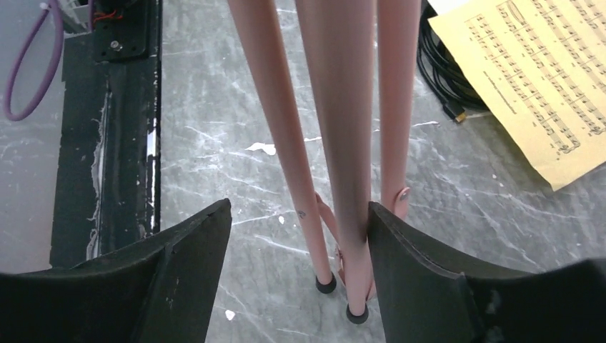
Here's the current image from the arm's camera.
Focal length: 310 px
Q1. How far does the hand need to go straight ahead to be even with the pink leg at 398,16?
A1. About 3.3 centimeters.

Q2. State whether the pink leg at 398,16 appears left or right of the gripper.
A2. Right.

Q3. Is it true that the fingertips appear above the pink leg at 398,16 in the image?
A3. No.

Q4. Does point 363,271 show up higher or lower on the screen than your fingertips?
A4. Lower.

